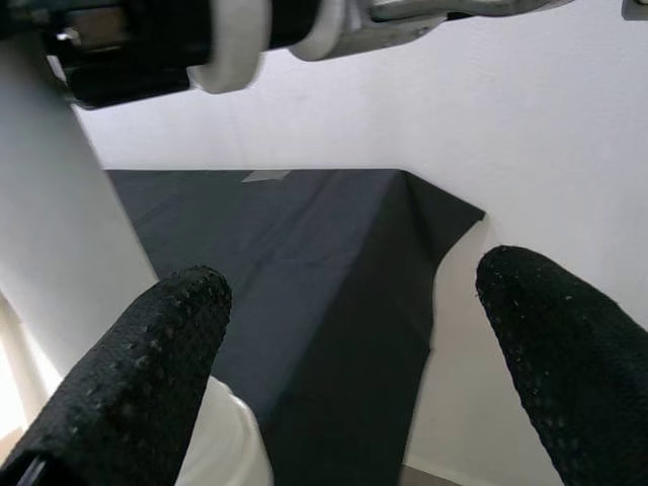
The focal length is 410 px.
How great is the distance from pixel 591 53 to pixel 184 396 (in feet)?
1.54

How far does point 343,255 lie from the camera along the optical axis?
1.312ft

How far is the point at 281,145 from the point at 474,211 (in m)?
0.28

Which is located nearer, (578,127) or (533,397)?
(533,397)

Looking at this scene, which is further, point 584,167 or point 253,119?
point 253,119

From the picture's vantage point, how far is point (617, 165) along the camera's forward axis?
0.43m

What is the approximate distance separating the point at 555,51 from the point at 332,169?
29.3 centimetres

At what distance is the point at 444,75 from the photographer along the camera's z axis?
0.46 meters

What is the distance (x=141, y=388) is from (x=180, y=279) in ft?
0.10

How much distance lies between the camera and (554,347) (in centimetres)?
7.1

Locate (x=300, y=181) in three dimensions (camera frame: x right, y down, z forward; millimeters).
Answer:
(-38, -83, 574)

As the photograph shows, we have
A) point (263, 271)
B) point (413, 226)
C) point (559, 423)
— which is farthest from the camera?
point (413, 226)

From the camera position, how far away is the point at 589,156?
1.427ft

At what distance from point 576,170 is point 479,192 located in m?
0.10

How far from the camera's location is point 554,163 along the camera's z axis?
454 mm

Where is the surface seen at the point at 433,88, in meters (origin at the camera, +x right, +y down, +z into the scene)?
(0.121, -0.175, 0.470)

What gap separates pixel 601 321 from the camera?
67mm

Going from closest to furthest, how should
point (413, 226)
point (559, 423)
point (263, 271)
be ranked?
1. point (559, 423)
2. point (263, 271)
3. point (413, 226)

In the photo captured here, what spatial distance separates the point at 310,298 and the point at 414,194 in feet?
0.80

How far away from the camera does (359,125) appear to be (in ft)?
1.75

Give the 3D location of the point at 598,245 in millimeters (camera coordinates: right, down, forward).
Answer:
(314, 4, 476)

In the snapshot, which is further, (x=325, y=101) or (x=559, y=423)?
(x=325, y=101)

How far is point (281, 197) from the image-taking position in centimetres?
53.9
